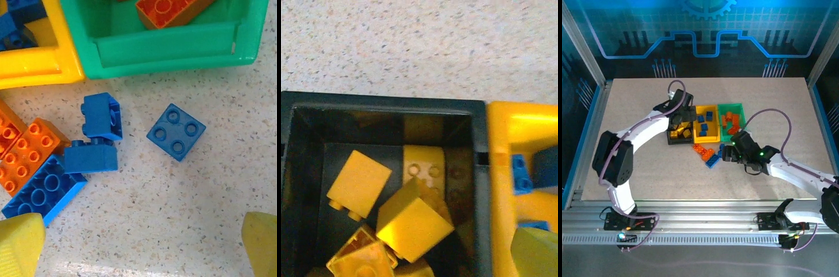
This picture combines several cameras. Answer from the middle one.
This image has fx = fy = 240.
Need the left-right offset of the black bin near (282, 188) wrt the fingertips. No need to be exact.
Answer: Should be 6 cm to the left.
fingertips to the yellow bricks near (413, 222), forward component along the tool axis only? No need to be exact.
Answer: Estimated 5 cm.
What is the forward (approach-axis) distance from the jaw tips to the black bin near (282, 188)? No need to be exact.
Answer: 4 cm in the pointing direction.
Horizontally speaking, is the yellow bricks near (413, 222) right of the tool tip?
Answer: Yes
